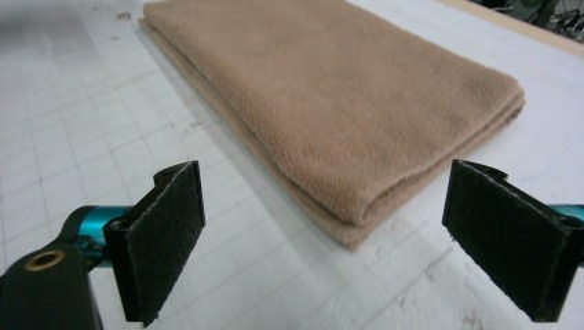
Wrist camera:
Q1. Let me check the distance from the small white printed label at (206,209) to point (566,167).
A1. I don't see any small white printed label in this image.

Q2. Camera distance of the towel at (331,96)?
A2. approx. 225 mm

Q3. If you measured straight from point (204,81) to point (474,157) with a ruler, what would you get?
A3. approx. 223 mm

